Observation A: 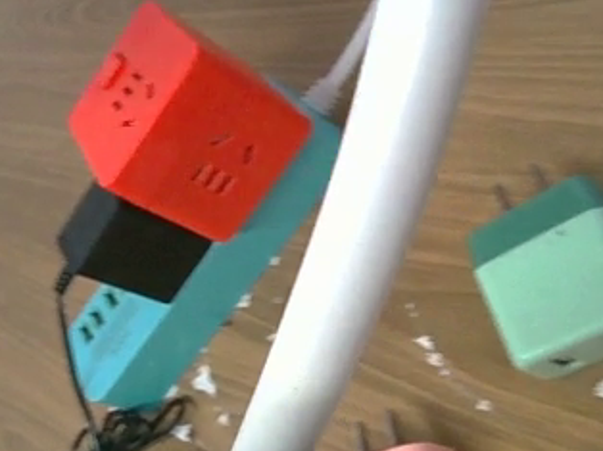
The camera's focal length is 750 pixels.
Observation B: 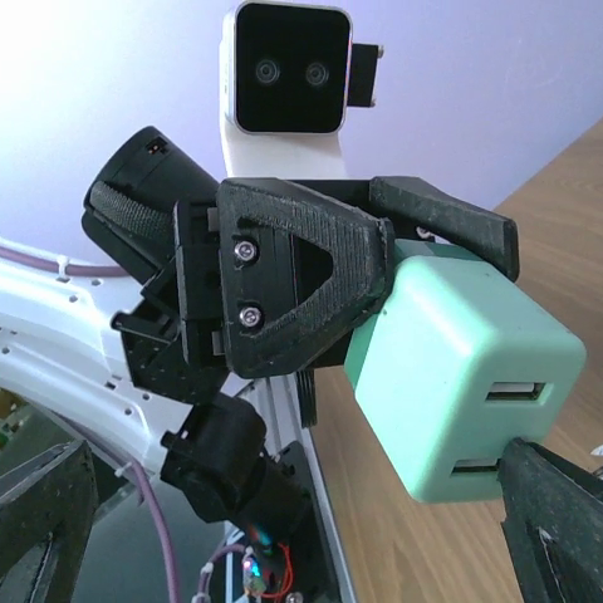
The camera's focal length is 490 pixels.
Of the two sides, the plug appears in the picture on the right.
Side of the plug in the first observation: left.
